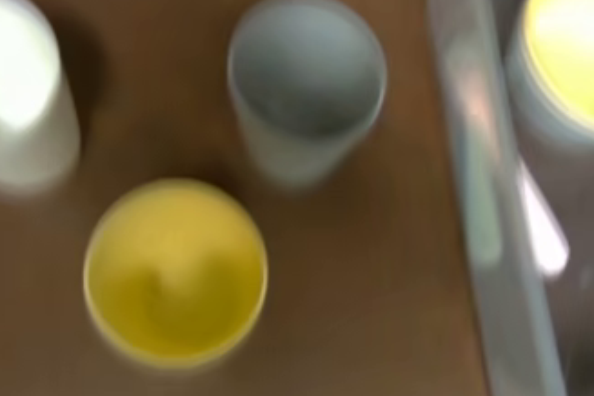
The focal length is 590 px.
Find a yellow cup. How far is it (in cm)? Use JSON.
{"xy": [177, 257], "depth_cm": 32.4}
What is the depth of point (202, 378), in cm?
32.8
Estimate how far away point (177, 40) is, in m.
0.37
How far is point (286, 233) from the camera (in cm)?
35.7
